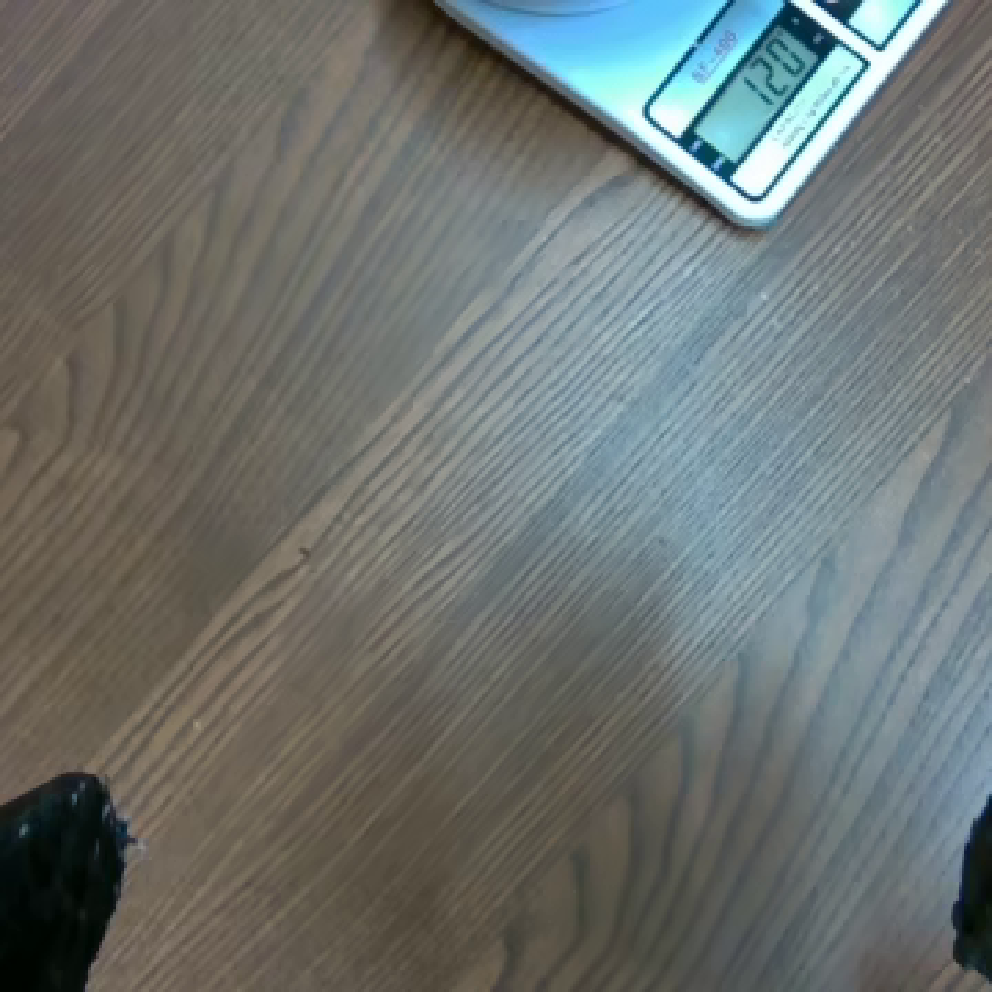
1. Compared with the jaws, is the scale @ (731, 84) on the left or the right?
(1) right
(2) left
(1)
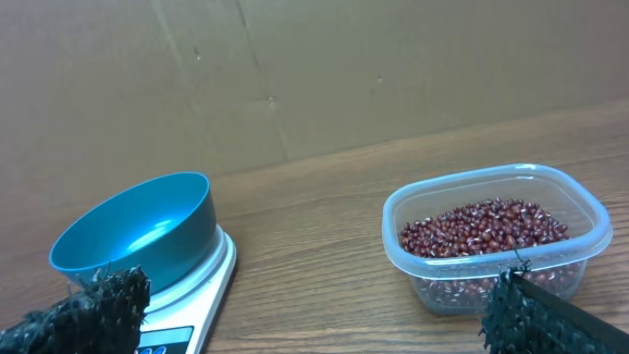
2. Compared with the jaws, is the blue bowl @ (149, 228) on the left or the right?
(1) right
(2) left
(2)
